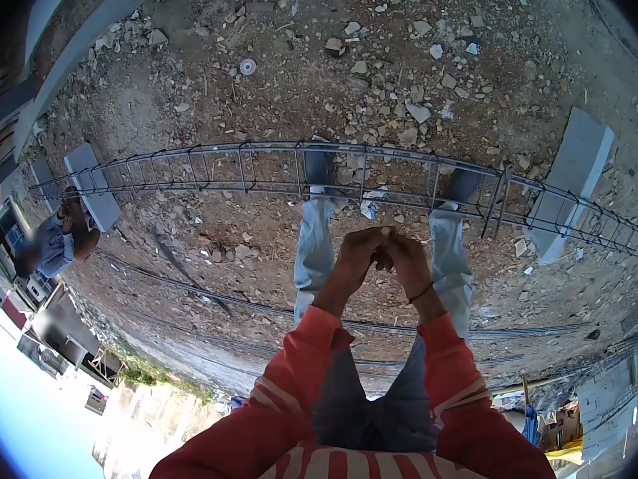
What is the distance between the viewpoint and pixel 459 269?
0.54 m

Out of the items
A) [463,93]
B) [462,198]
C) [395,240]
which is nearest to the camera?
[395,240]

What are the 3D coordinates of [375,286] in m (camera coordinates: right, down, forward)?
(0.300, 0.249, 1.254)

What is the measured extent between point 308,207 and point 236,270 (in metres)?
0.86

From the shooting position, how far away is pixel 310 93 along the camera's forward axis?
69.4 cm

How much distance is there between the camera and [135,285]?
233.8 centimetres

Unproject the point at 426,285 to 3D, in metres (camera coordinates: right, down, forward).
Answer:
(0.179, 0.076, 0.378)

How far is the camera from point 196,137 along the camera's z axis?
0.87 meters

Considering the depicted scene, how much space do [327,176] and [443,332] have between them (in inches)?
25.55

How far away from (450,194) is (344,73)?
571 millimetres

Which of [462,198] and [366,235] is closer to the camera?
[366,235]

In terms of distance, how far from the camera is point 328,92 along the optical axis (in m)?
0.68

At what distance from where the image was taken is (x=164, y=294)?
2.17 metres

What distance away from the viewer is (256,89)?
714mm

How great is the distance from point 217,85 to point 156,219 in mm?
998

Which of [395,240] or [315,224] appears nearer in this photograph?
[395,240]

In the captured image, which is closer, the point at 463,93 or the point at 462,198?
the point at 463,93

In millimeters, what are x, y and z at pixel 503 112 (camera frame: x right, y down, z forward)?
(619, -429, 563)

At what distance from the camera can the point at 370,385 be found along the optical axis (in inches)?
97.26

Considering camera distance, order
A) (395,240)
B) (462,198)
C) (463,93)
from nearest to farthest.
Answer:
(395,240) < (463,93) < (462,198)

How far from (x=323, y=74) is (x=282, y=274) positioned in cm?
104.4

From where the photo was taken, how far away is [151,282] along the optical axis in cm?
211.1

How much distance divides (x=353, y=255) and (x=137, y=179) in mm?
1363
